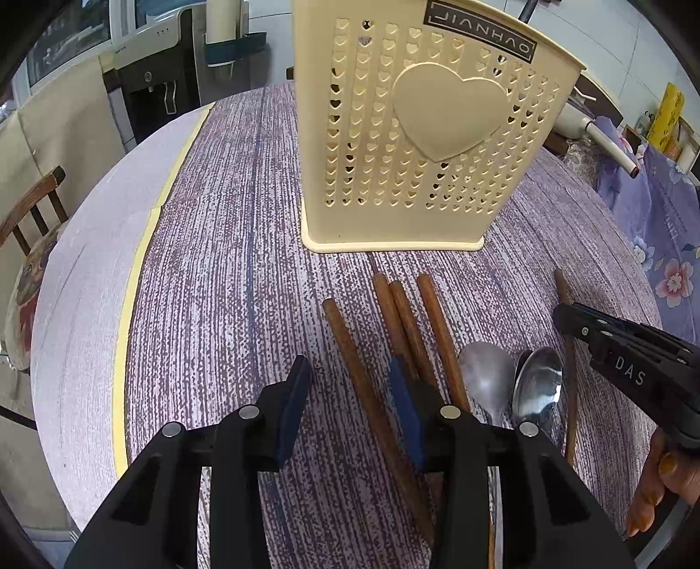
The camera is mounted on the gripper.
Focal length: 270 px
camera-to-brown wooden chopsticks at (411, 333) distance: 5.5 in
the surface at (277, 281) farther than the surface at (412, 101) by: 2.6 in
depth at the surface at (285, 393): 3.3 in
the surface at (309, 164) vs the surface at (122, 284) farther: the surface at (122, 284)
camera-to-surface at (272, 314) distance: 5.6 in
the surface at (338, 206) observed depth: 5.5 in
